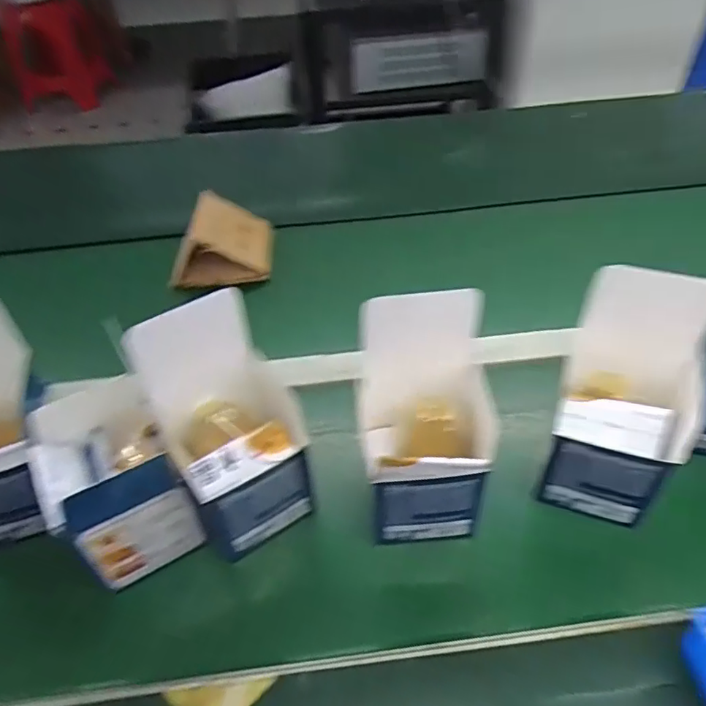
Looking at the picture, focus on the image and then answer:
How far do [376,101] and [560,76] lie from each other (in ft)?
2.23

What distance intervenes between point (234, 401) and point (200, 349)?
56 millimetres

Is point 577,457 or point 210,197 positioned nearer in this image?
point 577,457

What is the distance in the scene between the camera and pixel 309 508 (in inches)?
17.54

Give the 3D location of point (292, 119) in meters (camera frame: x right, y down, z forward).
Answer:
(-0.210, -0.812, 1.926)

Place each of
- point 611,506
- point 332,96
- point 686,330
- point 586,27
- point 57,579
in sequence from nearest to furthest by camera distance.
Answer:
point 686,330, point 611,506, point 57,579, point 586,27, point 332,96

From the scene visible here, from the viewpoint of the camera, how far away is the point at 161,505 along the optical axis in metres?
0.38

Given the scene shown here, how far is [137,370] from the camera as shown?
15.05 inches

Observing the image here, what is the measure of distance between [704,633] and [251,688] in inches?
11.37

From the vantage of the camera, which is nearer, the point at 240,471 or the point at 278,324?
the point at 240,471

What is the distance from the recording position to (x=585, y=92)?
201.3 cm

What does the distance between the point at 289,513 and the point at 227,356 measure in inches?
5.27

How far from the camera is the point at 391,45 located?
2023 mm

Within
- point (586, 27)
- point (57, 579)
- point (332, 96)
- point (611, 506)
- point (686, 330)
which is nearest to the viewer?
point (686, 330)

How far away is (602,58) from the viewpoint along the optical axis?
6.441 feet

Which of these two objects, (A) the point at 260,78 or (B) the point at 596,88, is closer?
(B) the point at 596,88

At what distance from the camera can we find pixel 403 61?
2063 mm

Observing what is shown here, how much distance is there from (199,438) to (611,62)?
2173 mm

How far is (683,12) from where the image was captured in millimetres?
1865

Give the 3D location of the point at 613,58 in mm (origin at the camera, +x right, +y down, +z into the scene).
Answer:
(925, -1044, 1966)

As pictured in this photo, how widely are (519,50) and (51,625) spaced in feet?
7.05

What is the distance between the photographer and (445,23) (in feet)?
6.59

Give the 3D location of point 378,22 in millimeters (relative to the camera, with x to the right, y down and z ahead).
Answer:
(91, -1165, 1951)
